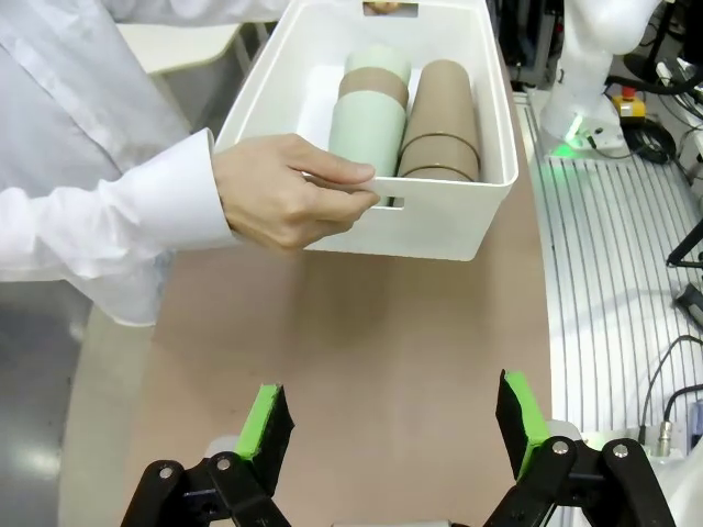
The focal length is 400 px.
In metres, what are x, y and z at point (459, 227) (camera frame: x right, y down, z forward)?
(0.096, -0.038, 0.347)

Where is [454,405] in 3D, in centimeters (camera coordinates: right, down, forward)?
(13.2, 17.5, 48.5)

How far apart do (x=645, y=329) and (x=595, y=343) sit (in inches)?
4.69

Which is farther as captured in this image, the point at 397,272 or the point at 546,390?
the point at 397,272

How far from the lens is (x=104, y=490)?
129.8 cm

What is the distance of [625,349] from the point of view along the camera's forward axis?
600mm

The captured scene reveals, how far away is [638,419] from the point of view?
1.767ft

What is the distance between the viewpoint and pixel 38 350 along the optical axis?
1673 millimetres

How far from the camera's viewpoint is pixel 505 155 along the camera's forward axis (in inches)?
12.03

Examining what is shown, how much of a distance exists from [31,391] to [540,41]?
3.30 meters

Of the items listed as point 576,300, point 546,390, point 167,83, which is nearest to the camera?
point 546,390

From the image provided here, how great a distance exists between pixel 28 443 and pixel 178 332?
1825mm

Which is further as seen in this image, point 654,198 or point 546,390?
point 654,198

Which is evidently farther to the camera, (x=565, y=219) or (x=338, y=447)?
(x=565, y=219)

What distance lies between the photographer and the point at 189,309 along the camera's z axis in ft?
1.97

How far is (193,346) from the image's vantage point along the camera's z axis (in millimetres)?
570

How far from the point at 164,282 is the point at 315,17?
1.728 ft

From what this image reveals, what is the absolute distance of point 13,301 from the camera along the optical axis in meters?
1.85

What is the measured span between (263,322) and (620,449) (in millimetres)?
533

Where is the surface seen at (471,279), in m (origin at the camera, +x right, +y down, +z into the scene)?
(0.173, 0.013, 0.560)

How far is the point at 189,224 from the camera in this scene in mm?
276

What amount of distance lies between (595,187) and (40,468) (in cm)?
247.4

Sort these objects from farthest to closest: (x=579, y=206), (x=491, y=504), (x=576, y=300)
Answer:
(x=579, y=206) → (x=576, y=300) → (x=491, y=504)
